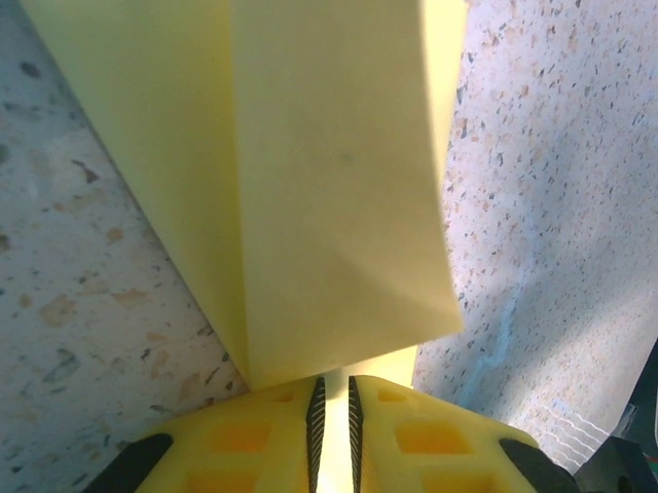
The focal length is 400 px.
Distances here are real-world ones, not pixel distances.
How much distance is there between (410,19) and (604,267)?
0.210 m

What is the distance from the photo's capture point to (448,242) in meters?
0.109

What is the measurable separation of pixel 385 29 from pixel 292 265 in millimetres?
46

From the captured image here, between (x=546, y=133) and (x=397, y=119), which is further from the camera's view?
(x=546, y=133)

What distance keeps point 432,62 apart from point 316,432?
3.16 inches

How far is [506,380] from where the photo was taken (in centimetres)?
17.8

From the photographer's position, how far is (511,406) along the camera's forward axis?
19.6cm

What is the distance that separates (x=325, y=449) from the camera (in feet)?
0.333

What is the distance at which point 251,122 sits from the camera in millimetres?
63

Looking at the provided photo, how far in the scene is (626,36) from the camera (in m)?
0.140

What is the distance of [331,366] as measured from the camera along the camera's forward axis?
0.293 feet

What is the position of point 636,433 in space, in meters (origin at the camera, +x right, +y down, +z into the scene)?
(0.426, 0.260, 0.549)

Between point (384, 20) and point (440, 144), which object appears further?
point (440, 144)

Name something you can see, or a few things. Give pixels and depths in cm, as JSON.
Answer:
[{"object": "paper", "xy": [339, 205], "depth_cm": 7.7}]

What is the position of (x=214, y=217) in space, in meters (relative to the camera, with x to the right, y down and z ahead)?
(-0.018, -0.004, 0.062)

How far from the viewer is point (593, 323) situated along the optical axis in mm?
249

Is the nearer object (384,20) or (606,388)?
(384,20)

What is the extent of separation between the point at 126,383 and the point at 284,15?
0.062m
